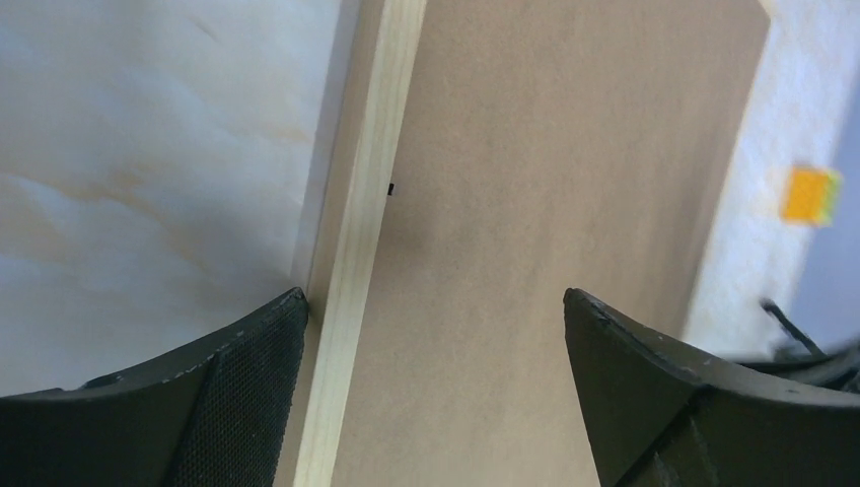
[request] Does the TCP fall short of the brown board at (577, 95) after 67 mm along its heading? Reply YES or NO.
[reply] YES
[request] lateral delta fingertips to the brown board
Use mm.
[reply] 72 mm to the right
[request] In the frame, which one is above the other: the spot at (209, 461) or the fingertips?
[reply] the fingertips
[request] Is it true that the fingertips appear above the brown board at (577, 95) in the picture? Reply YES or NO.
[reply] NO
